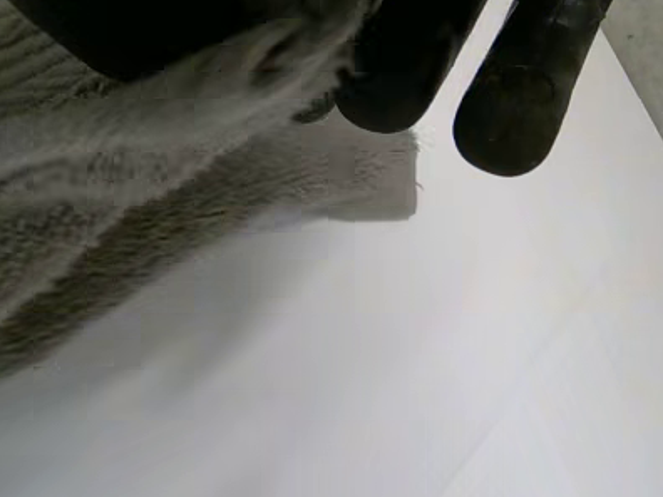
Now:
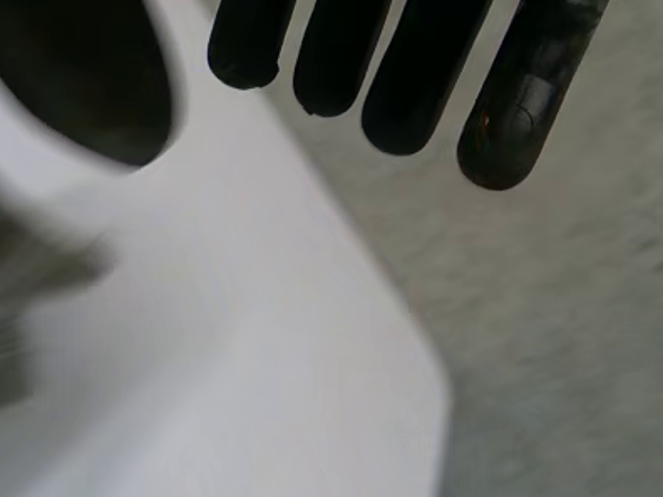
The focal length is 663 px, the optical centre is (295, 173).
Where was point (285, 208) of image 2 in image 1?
[592, 98]
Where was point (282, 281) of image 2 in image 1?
[587, 164]
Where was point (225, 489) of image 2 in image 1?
[538, 319]
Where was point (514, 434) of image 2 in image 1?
out of view
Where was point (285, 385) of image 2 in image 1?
[587, 253]
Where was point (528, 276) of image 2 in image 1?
out of view
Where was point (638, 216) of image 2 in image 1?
out of view
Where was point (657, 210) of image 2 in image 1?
out of view
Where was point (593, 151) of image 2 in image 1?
out of view
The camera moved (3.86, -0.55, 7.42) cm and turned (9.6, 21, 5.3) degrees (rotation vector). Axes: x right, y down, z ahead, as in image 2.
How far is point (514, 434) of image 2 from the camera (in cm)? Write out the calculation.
Match in image 1: out of view, so can't triangulate
Depth ~ 61.4 cm
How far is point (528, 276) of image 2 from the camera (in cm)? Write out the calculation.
Match in image 1: out of view, so can't triangulate
Depth ~ 57.8 cm
